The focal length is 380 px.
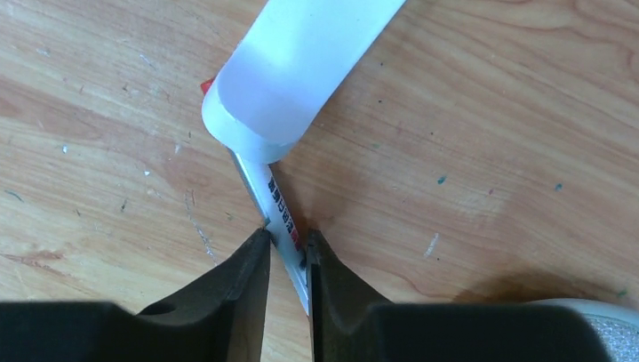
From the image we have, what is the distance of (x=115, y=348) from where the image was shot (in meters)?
0.034

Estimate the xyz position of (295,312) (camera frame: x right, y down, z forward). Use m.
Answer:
(-0.011, 0.058, 0.167)

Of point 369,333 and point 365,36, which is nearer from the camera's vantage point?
point 369,333

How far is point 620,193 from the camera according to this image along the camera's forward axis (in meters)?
0.152

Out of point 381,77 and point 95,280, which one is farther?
point 95,280

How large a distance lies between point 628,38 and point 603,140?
1.37 inches

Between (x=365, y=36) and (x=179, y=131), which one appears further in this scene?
(x=179, y=131)

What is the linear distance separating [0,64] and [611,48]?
0.202 metres

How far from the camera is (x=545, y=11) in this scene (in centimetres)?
12.5

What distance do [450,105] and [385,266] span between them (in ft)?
0.226

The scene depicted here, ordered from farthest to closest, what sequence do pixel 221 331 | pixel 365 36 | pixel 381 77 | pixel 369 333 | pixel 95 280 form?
pixel 95 280
pixel 381 77
pixel 365 36
pixel 221 331
pixel 369 333

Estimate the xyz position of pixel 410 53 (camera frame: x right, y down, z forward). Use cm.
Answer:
(3.0, -4.2, 12.7)

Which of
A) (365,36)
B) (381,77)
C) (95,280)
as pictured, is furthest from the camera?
(95,280)

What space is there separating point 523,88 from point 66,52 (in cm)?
15.3

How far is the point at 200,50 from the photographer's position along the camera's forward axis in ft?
0.402

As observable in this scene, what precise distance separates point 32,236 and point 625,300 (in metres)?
0.253

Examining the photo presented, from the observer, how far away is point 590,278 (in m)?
0.167

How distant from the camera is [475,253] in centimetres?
15.9

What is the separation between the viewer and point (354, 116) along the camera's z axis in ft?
0.440

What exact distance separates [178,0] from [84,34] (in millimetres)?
33

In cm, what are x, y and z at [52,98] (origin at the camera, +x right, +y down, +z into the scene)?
(-9.1, -2.8, 12.6)

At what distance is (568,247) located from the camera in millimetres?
160

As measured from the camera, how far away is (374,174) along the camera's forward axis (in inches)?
5.63
